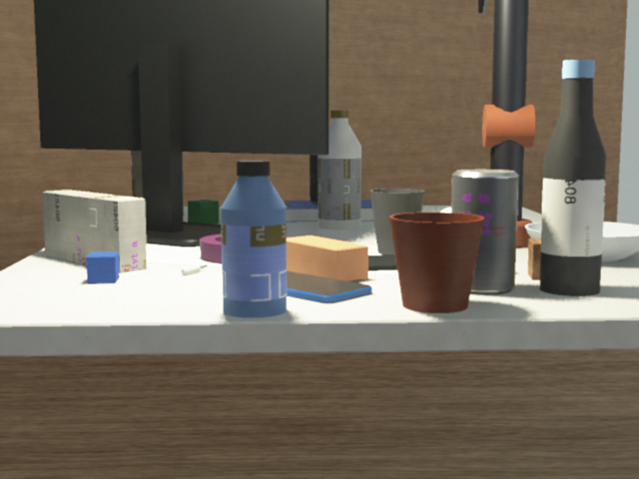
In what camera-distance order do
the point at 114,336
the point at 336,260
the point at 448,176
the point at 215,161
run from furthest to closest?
the point at 448,176
the point at 215,161
the point at 336,260
the point at 114,336

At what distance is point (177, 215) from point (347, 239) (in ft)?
0.83

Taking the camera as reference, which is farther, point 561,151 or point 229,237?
point 561,151

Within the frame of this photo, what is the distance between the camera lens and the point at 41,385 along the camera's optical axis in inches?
126.72

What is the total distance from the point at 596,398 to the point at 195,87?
2.33m

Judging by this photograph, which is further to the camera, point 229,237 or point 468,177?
point 468,177

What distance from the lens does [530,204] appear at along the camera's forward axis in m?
5.44

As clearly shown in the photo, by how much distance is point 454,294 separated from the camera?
30.25 inches

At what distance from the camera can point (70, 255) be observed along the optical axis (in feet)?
3.43

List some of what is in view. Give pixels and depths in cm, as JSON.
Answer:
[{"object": "box", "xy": [95, 227], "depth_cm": 99.9}, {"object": "can", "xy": [498, 226], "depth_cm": 83.7}]

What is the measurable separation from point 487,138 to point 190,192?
3042 millimetres

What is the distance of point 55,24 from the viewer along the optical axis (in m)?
1.34

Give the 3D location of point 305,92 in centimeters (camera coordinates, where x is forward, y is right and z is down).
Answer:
(112.5, -1.9, -19.5)

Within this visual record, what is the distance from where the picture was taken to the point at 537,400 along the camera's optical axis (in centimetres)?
304.2

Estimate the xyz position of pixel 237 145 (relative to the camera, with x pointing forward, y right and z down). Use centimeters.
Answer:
(119.2, -11.5, -13.2)

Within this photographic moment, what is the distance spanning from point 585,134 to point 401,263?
0.748 ft

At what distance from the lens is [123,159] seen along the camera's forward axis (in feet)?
12.66

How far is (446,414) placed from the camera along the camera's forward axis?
2.90 meters
